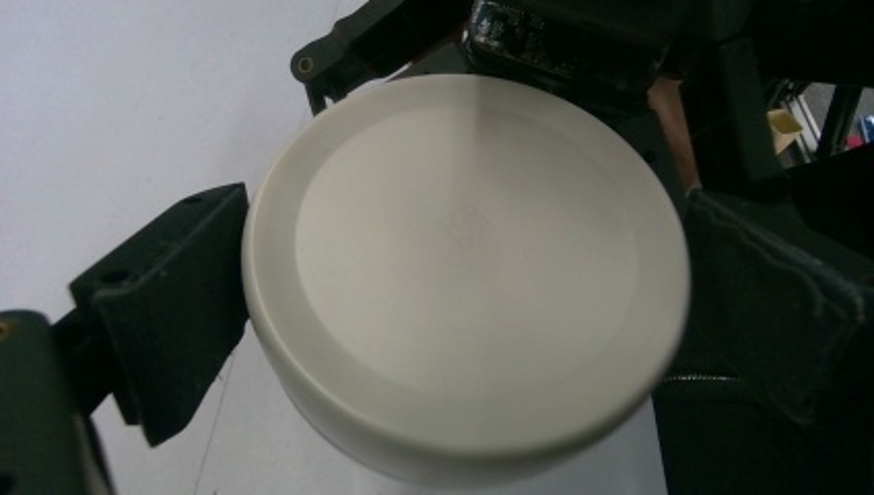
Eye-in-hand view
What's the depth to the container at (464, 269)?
Maybe 3.0 in.
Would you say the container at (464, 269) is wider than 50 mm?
yep
